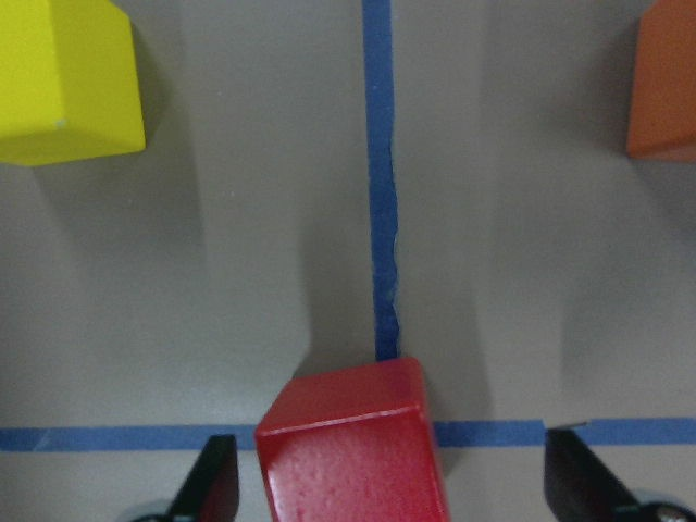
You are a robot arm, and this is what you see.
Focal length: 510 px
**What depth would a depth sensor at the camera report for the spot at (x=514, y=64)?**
~17.3 cm.

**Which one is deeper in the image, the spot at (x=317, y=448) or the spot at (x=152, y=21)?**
The spot at (x=152, y=21).

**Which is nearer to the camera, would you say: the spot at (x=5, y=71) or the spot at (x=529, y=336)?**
The spot at (x=5, y=71).

